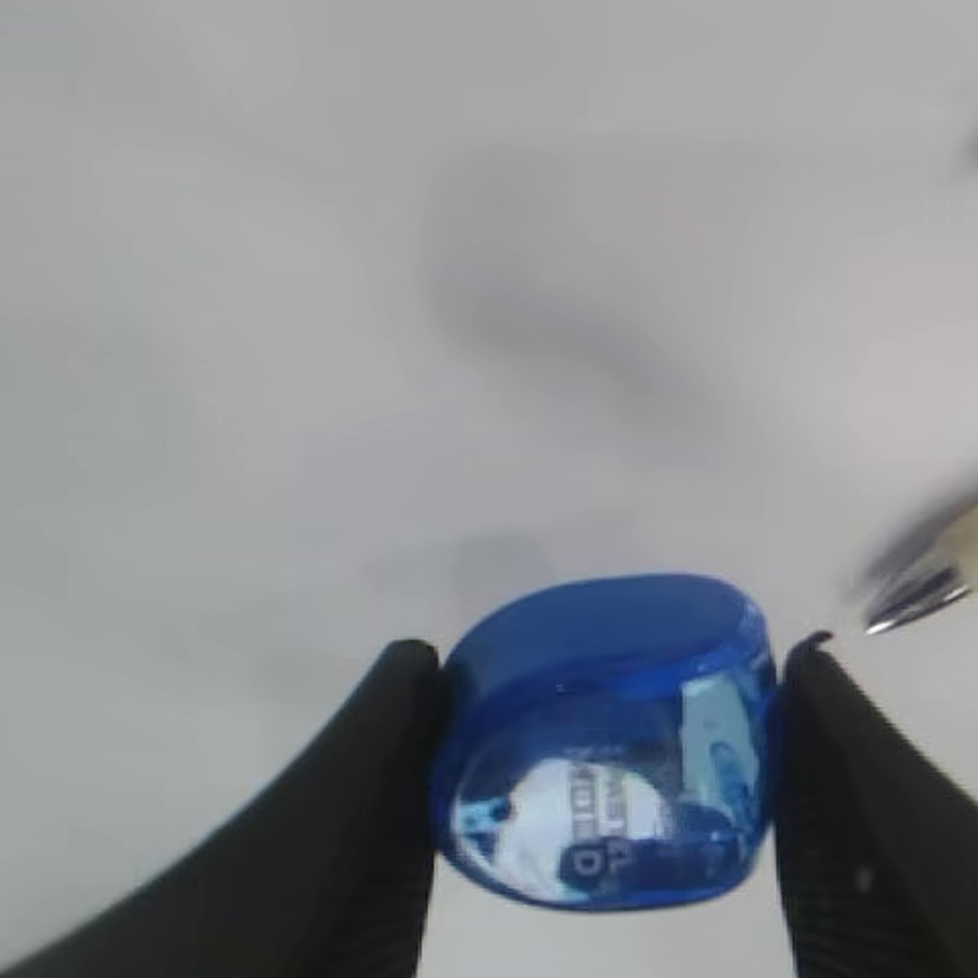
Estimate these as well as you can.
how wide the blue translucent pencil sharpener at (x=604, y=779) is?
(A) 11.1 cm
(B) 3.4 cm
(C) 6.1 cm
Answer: B
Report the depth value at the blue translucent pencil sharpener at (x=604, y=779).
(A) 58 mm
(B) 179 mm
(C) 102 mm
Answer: C
